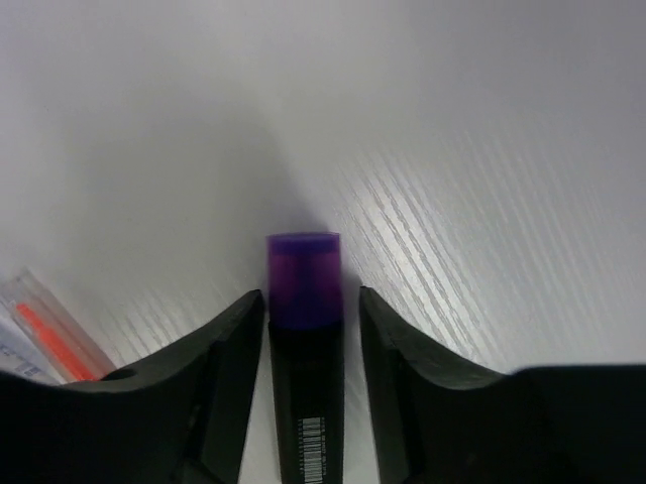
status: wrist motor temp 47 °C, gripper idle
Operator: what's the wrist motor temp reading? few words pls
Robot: 47 °C
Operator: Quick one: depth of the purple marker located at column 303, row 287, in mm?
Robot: about 130 mm
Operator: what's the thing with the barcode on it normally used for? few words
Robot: Writing or drawing
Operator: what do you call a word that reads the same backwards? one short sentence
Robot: It's called a palindrome.
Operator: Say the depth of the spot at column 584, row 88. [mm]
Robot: about 149 mm
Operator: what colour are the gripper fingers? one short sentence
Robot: The gripper fingers are black.
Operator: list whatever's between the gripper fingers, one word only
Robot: Marker
